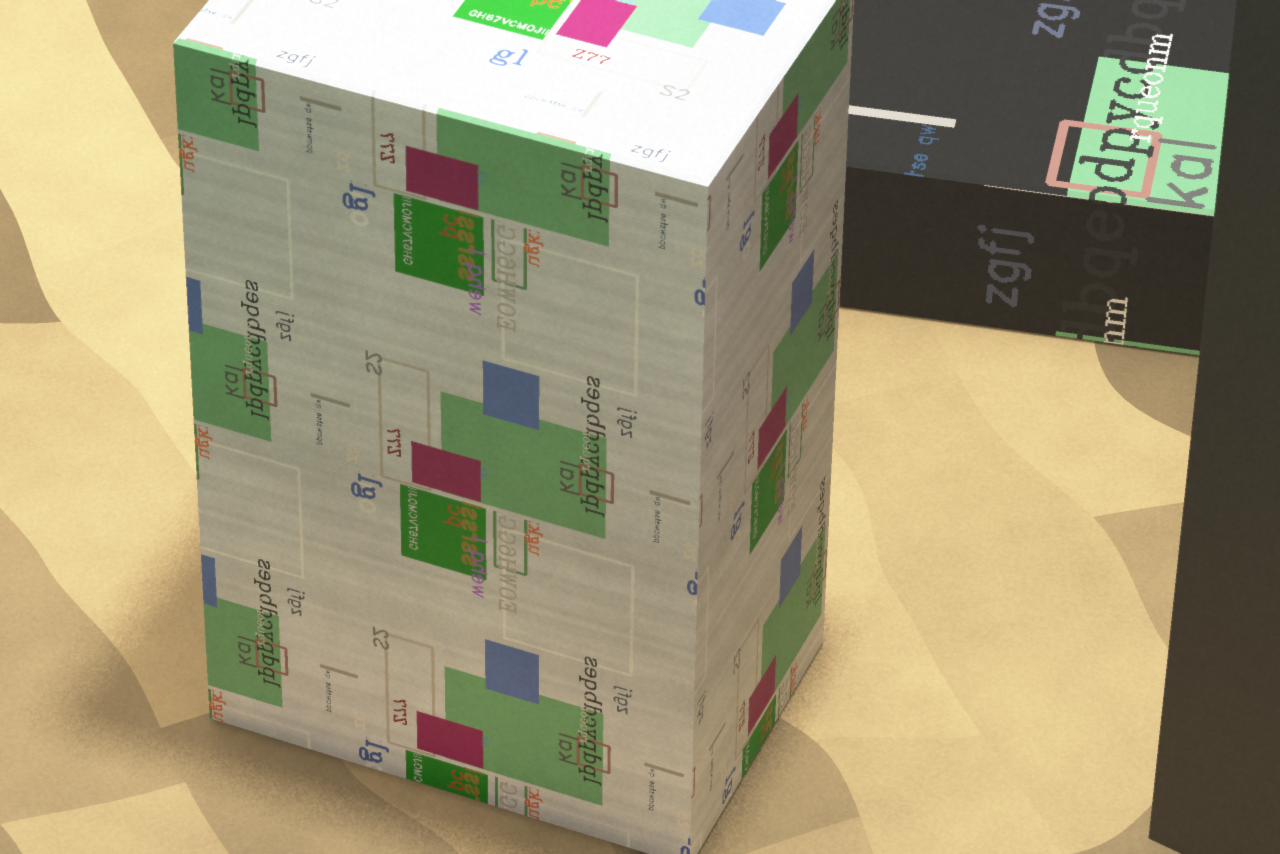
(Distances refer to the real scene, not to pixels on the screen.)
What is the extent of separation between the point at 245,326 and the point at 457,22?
68mm

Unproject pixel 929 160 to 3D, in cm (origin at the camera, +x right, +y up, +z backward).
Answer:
(5.7, 5.2, -103.5)

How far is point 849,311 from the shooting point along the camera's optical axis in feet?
3.468

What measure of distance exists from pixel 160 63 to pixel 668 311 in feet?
0.948

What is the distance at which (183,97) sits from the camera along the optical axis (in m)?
0.871

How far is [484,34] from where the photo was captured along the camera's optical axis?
0.866 m

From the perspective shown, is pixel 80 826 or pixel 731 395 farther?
pixel 80 826

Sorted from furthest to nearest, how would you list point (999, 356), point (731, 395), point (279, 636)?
point (999, 356) > point (279, 636) > point (731, 395)

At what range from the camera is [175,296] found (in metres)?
1.058

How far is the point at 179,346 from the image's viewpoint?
1.046 metres

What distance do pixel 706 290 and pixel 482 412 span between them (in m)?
0.056

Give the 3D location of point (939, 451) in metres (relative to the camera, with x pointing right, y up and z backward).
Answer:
(0.058, -0.005, -1.024)

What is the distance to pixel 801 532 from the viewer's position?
0.945 meters

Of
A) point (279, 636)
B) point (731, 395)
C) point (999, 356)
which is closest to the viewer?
point (731, 395)

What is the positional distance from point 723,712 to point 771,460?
4.8cm

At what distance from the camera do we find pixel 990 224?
1036 mm

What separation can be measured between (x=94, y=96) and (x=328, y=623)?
21.3 cm

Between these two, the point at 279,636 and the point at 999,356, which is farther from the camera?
the point at 999,356

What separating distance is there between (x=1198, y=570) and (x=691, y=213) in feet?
0.392

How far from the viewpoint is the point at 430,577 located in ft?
3.007

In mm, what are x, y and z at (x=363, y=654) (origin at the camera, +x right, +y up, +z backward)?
(-49, -40, -935)

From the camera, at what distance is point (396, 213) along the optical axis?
86.7cm
